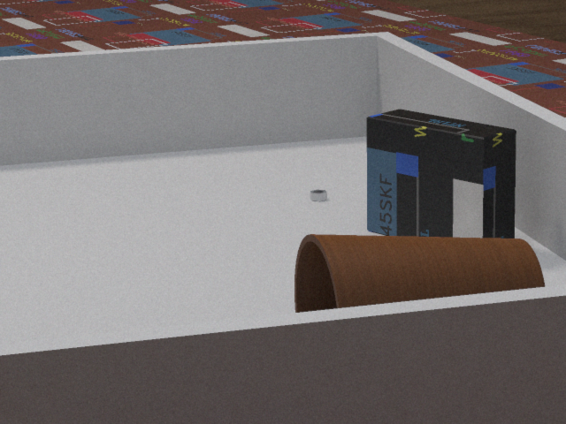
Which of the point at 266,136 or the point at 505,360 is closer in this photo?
the point at 505,360

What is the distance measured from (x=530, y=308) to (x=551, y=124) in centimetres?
31.3

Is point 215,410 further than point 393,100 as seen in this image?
No

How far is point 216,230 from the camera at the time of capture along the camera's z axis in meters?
1.061

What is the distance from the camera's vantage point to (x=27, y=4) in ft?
6.384

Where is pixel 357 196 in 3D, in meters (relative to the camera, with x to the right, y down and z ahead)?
(0.047, -0.010, 1.131)

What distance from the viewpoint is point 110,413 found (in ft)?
2.169

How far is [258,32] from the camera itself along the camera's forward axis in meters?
1.749

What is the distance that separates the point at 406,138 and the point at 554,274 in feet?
0.386

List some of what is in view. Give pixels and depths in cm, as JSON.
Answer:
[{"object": "box", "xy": [439, 177], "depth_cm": 100.6}]

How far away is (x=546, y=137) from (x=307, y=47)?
11.86 inches

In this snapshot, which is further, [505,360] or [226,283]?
[226,283]

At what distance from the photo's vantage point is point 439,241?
2.613 feet

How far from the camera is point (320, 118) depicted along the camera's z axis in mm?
1280

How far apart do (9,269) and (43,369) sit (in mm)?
350

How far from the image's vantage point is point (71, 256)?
1.015m

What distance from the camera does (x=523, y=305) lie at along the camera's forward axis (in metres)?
0.696

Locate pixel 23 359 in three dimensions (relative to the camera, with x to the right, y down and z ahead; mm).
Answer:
(-93, 52, 647)
